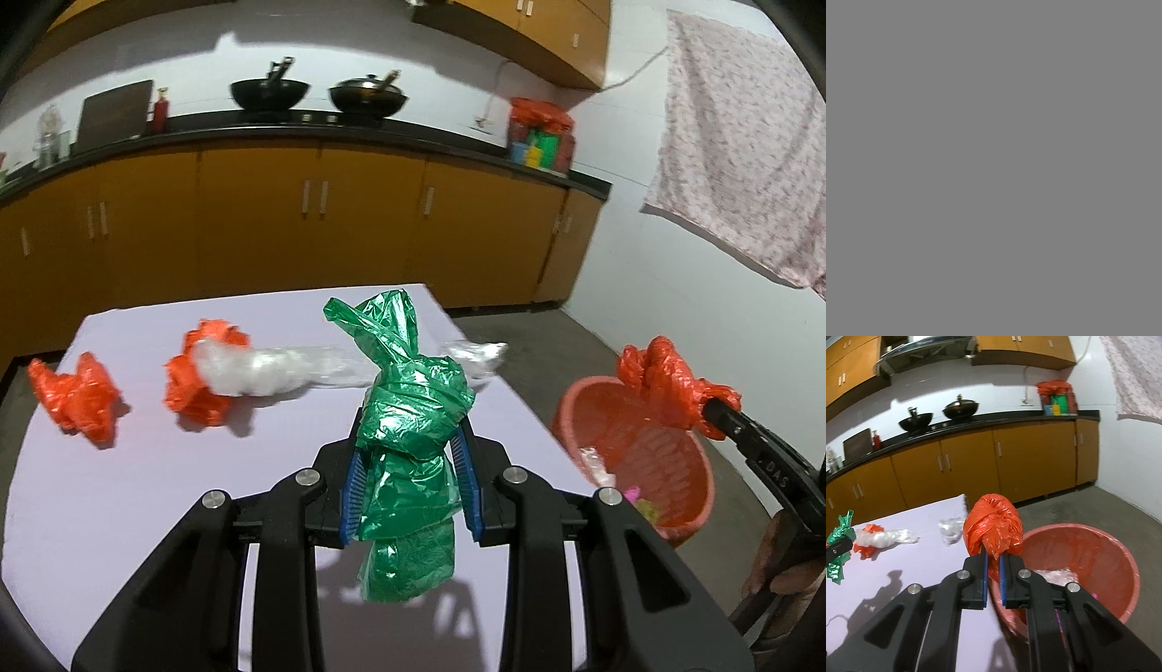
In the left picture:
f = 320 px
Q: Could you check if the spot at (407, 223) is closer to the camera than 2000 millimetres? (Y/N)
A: Y.
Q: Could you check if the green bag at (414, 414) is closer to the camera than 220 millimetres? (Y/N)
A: Y.
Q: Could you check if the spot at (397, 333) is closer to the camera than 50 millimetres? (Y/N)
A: N.
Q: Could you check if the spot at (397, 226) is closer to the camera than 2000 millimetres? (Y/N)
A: Y.
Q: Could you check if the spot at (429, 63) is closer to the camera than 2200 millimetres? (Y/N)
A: Y.
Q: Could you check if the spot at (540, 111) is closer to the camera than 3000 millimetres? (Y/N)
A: Y.
